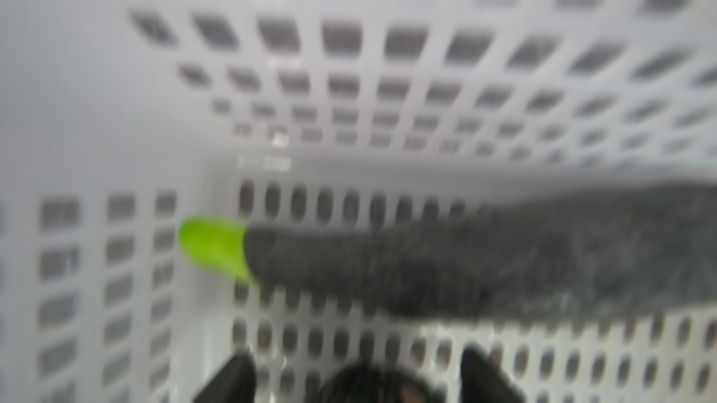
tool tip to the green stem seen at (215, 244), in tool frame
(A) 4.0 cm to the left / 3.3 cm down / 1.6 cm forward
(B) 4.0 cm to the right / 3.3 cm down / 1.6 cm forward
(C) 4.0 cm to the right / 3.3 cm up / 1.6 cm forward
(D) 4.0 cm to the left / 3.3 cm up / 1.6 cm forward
D

